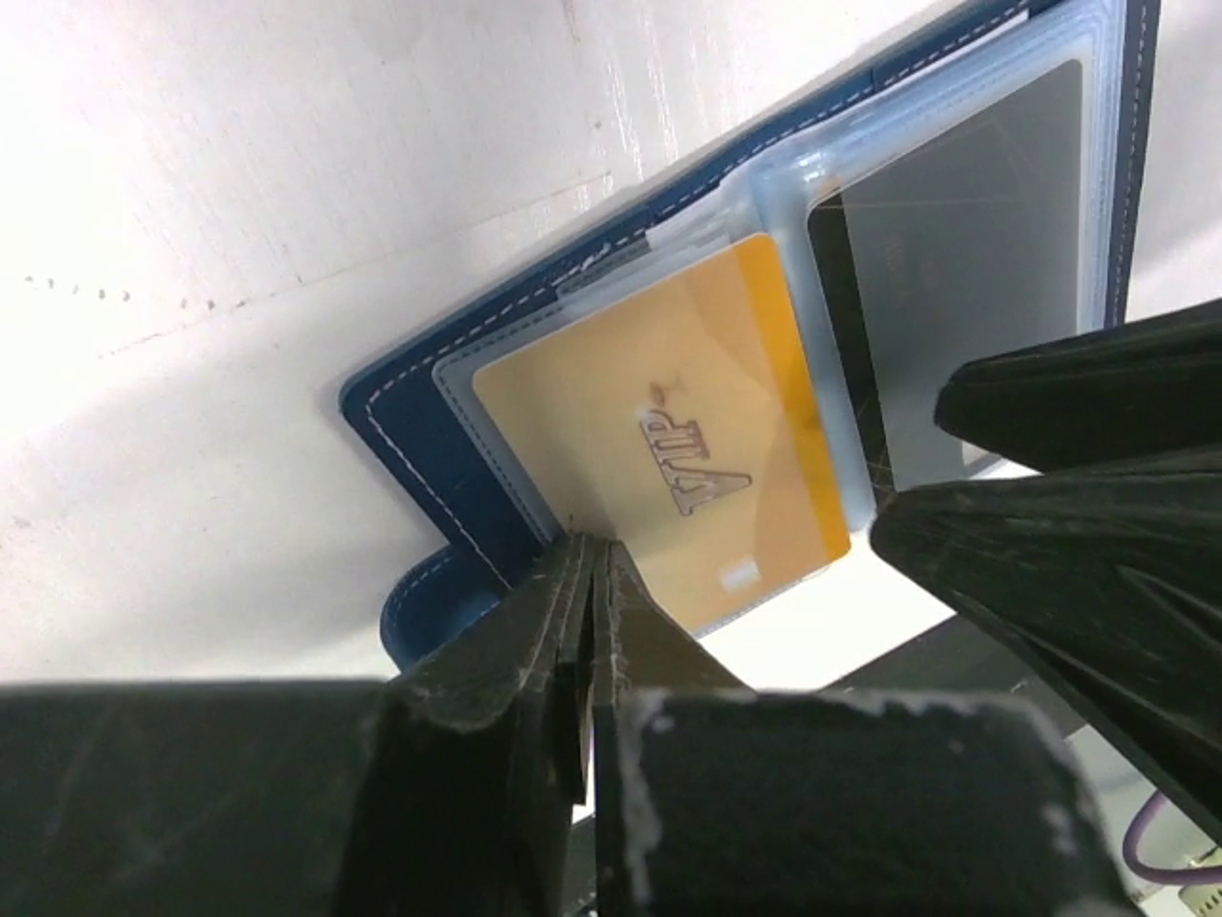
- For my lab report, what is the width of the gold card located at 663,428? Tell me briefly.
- Side to side, the width of the gold card located at 663,428 is about 2.2 in.
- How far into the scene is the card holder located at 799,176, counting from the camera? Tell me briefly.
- The card holder located at 799,176 sits 5.0 in from the camera.
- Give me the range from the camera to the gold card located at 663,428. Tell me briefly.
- In this image, the depth of the gold card located at 663,428 is roughly 5.5 in.
